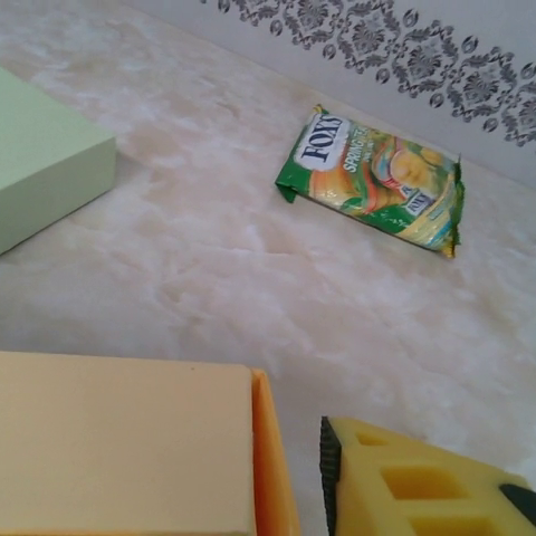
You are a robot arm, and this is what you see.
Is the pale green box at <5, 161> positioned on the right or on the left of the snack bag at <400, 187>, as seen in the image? left
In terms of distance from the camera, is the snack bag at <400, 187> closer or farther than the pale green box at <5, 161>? farther
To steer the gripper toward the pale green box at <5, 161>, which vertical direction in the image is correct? up
